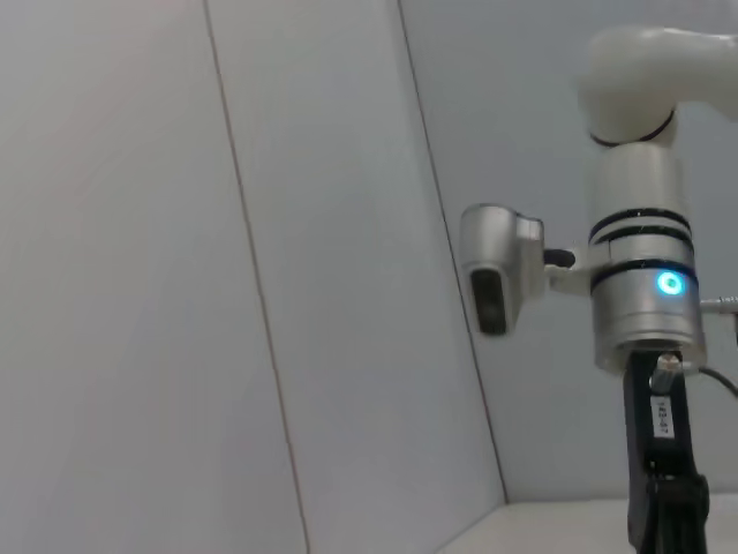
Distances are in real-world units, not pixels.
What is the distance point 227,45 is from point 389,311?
0.308 metres

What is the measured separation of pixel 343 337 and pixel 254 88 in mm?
245

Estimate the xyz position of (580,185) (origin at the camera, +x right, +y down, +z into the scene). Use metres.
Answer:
(0.249, -0.108, 0.801)

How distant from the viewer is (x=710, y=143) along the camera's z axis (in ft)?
2.424

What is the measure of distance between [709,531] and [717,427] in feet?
0.424

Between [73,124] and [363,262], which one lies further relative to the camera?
[363,262]

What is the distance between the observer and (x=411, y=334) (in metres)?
0.772

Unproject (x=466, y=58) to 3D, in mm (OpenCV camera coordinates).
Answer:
(126, -267, 850)

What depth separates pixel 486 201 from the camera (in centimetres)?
85.6

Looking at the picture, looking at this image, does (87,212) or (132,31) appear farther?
(132,31)

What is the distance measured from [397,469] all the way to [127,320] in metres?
0.341

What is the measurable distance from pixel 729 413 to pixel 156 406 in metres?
0.604

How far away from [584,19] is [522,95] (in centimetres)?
10.1

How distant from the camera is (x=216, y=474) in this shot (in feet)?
1.729

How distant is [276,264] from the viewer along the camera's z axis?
617mm

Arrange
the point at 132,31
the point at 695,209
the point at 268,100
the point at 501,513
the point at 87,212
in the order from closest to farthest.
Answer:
the point at 87,212, the point at 132,31, the point at 268,100, the point at 695,209, the point at 501,513

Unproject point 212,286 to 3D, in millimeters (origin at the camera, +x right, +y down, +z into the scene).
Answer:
(-117, 5, 555)

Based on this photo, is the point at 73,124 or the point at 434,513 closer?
the point at 73,124

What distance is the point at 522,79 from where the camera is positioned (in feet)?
2.692

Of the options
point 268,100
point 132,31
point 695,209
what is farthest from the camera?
point 695,209

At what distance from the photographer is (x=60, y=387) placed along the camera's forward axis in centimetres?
44.1

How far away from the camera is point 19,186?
443 millimetres

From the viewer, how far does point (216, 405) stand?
53.7 cm
